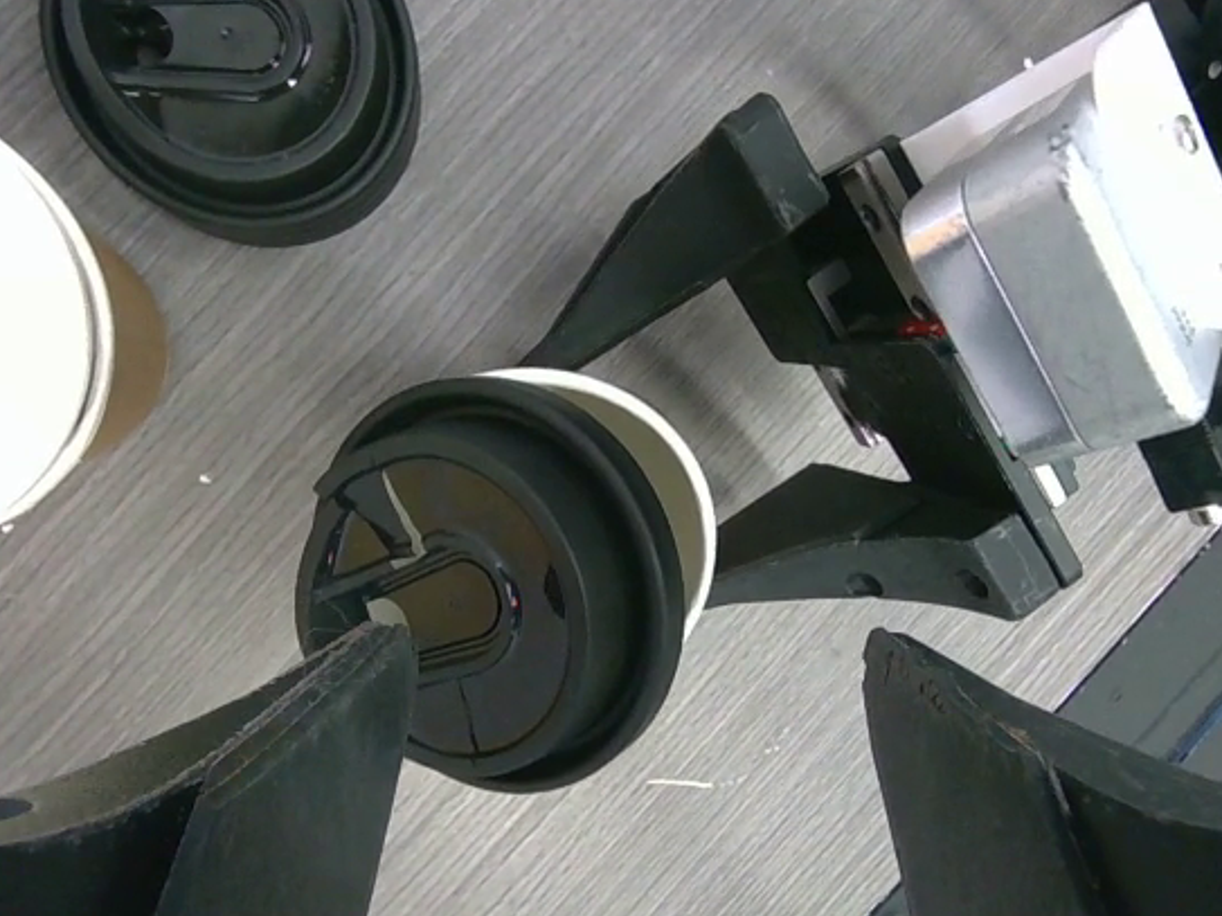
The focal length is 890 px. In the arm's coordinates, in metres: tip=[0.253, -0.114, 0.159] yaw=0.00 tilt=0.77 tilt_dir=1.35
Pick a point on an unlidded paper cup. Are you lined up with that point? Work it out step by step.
Unlidded paper cup: pixel (48, 325)
Going straight down, the gripper lands at: (619, 624)
Error right in the picture ≈ -0.102 m
Error up in the picture ≈ 0.055 m
Picture right, in the arm's axes = (cos(yaw), sin(yaw)) = (cos(0.00), sin(0.00)) = (1.000, 0.000)
Picture up, in the arm's axes = (-sin(yaw), cos(yaw)) = (0.000, 1.000)
Move = error right × picture right + error up × picture up = -0.102 × (1.000, 0.000) + 0.055 × (0.000, 1.000) = (-0.102, 0.055) m
New position = tip + move = (0.253, -0.114) + (-0.102, 0.055) = (0.151, -0.059) m
Distance to move = √((-0.102)² + 0.055²) = 0.116 m
Lined up (within 0.02 m)? 0.116 ≥ 0.02, so no
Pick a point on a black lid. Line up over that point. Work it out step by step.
Black lid: pixel (257, 111)
Going straight down, the gripper lands at: (619, 624)
Error right in the picture ≈ -0.076 m
Error up in the picture ≈ 0.114 m
Picture right, in the arm's axes = (cos(yaw), sin(yaw)) = (cos(0.00), sin(0.00)) = (1.000, 0.000)
Picture up, in the arm's axes = (-sin(yaw), cos(yaw)) = (0.000, 1.000)
Move = error right × picture right + error up × picture up = -0.076 × (1.000, 0.000) + 0.114 × (0.000, 1.000) = (-0.076, 0.114) m
New position = tip + move = (0.253, -0.114) + (-0.076, 0.114) = (0.177, 0.000) m
Distance to move = √((-0.076)² + 0.114²) = 0.137 m
Lined up before moving (within 0.02 m)? 0.137 ≥ 0.02, so no
